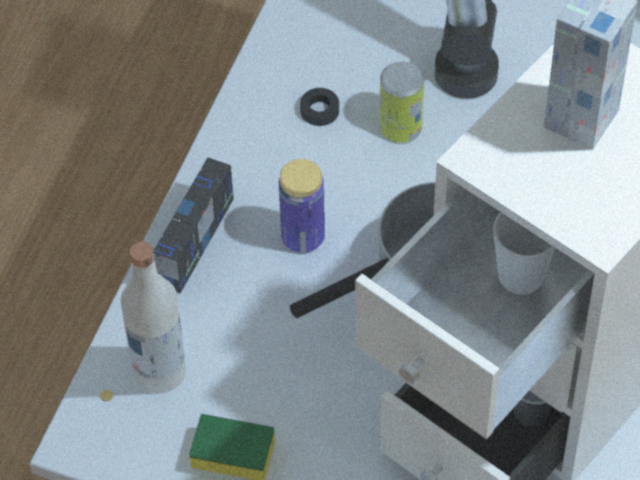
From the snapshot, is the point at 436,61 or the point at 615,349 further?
the point at 436,61

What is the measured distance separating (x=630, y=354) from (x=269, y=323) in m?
0.556

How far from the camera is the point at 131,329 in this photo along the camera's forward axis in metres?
2.861

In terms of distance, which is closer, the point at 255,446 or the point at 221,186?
the point at 255,446

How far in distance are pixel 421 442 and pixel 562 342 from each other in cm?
31.0

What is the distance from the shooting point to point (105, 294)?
3.916 metres

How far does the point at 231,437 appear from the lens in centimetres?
290.1

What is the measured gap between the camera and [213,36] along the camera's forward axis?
4.259m

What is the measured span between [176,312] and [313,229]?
0.299 m

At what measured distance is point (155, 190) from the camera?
4047mm

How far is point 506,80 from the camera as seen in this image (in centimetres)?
329.1

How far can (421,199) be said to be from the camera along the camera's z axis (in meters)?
3.091

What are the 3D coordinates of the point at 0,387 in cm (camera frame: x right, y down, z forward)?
(-57.1, 26.4, 380.7)

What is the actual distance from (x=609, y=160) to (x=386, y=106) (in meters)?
0.666

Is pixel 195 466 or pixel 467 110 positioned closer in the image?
pixel 195 466

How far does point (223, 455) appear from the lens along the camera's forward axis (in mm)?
2886

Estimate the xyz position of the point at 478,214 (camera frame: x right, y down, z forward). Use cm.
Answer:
(19.9, -3.2, 266.9)
